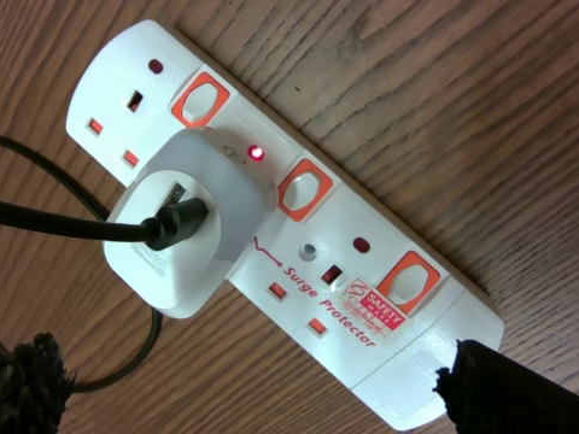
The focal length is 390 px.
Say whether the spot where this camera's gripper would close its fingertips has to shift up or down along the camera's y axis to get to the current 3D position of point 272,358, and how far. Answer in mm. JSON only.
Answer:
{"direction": "down", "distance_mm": 41}

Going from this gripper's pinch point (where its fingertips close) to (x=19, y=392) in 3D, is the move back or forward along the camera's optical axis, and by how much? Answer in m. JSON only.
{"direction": "back", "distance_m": 0.022}

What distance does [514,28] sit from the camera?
0.14m

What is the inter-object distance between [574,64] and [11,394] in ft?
0.63

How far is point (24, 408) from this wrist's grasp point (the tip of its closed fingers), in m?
0.05

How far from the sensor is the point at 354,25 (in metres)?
0.16

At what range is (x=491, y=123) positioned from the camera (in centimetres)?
15.5

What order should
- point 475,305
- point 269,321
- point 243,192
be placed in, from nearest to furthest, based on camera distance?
point 243,192
point 475,305
point 269,321

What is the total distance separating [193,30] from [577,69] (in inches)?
5.97

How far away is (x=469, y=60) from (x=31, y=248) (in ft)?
0.83

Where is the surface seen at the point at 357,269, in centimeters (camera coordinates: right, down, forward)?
(2.6, 2.0, 15.5)

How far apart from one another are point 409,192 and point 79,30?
0.580 feet

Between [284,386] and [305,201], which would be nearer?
[305,201]

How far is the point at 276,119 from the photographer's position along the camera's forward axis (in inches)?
6.36

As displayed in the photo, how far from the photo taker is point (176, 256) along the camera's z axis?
0.13m

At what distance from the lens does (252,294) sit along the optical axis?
17.1 centimetres

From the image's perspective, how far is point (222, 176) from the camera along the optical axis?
127 mm

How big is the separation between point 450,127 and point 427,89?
0.68 inches

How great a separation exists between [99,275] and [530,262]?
0.712 feet

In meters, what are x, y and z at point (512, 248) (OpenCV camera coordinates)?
(0.090, 0.013, 0.164)

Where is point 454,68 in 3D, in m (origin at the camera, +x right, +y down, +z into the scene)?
(0.063, -0.057, 0.153)

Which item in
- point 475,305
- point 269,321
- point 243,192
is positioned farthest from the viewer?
point 269,321

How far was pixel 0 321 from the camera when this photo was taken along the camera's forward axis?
254mm

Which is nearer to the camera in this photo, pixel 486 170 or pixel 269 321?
pixel 486 170

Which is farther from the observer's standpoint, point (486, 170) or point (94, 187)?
point (94, 187)

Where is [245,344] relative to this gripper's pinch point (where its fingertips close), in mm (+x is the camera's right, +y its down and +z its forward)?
(-17, 34, 114)

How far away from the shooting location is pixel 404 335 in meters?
0.16
